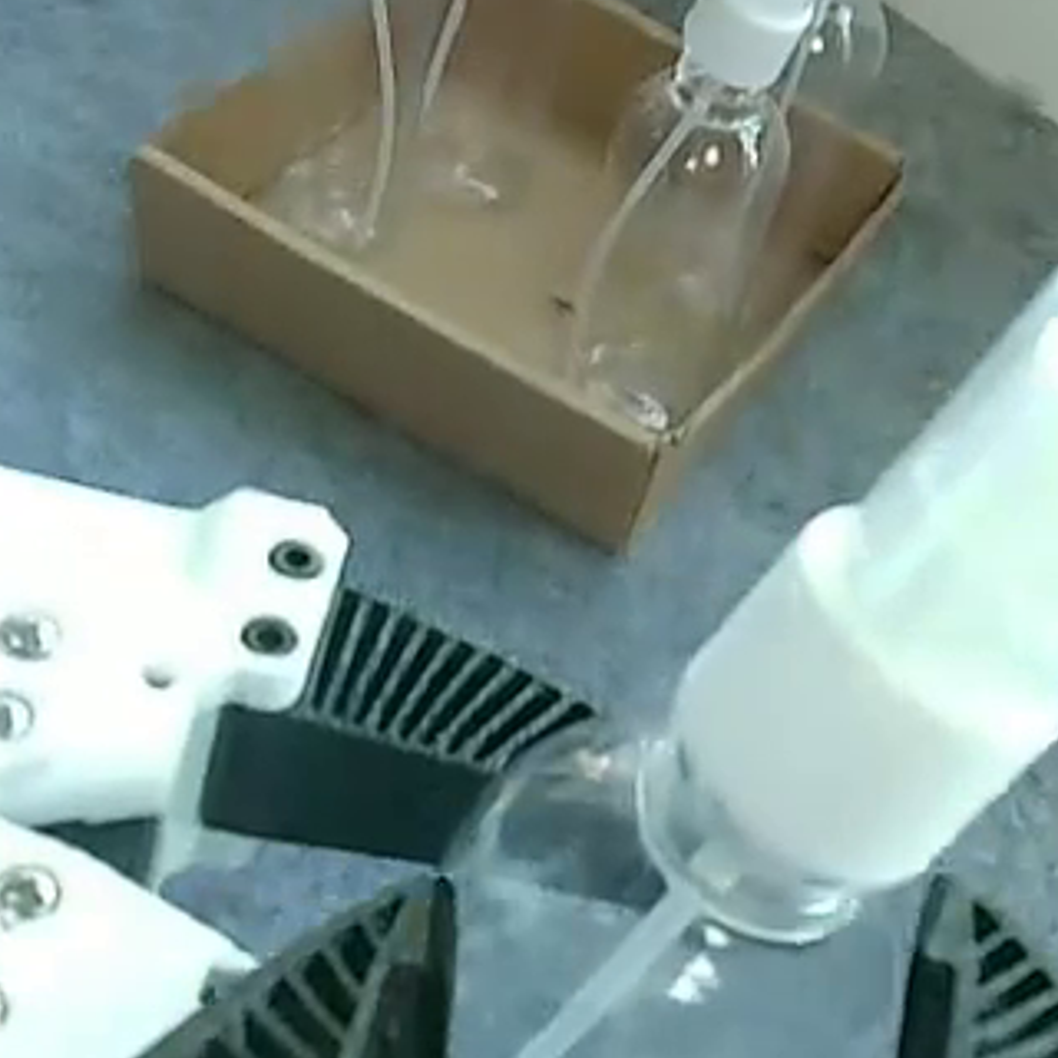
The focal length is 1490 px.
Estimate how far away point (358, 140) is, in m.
0.431
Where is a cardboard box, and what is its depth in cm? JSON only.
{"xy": [441, 328], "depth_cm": 34.2}
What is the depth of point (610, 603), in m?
0.357
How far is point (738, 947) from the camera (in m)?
0.114
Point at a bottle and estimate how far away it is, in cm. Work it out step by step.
Location: (699, 157)
Opposite edges: (627, 112), (788, 161)
Size in pixels = sqrt((788 - 627)**2 + (161 - 112)**2) = 168 px
True size ~ 3.7 cm
Depth = focal length * true size / size in pixels = 1490 * 3.7 / 168 = 32.8 cm
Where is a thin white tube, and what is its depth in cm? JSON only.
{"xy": [381, 4], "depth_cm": 35.3}
